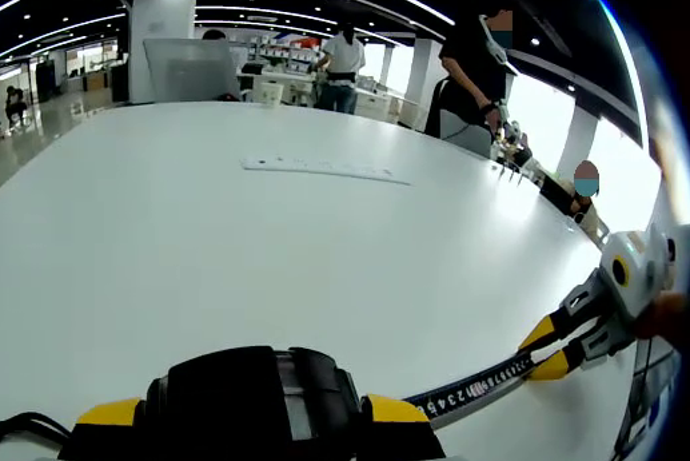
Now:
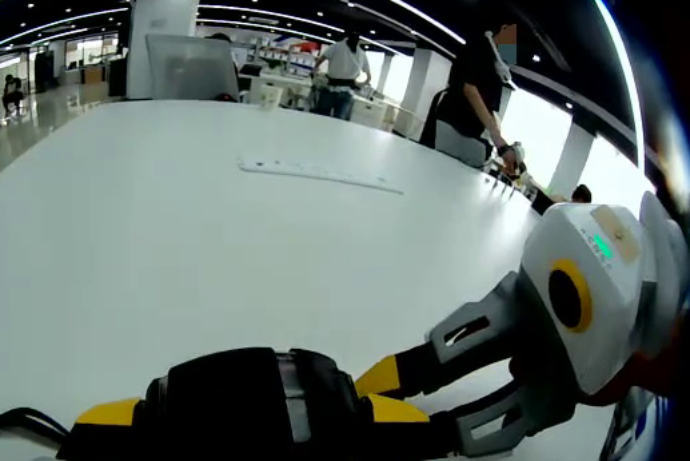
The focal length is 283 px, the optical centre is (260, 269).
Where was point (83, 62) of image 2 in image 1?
[84, 69]
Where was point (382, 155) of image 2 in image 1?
[388, 148]
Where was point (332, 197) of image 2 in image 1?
[338, 191]
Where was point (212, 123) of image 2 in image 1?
[215, 123]
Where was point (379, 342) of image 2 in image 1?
[388, 336]
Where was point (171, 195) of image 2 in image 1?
[175, 197]
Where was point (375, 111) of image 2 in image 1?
[379, 103]
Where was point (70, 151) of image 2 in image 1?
[73, 158]
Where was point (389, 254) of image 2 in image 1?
[396, 246]
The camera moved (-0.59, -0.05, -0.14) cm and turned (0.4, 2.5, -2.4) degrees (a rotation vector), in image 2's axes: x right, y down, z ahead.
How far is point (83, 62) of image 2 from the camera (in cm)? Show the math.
In image 1: (84, 69)
Lens distortion: too large to triangulate
Estimated depth ≈ 348.2 cm
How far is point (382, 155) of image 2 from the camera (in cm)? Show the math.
In image 1: (388, 148)
Lens distortion: too large to triangulate
Estimated depth ≈ 65.6 cm
